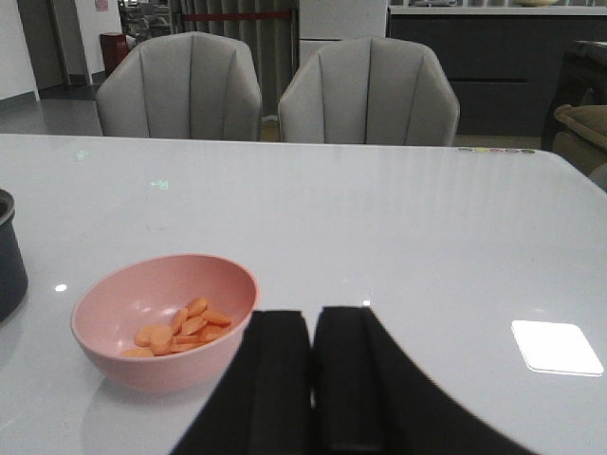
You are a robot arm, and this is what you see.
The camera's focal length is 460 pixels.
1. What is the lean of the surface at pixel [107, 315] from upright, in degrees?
roughly 15°
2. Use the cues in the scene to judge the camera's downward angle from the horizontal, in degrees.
roughly 27°
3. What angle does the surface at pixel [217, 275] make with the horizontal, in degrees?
roughly 72°
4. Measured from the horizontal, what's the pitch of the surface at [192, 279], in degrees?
roughly 67°
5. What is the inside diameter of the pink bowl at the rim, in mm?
roughly 124 millimeters
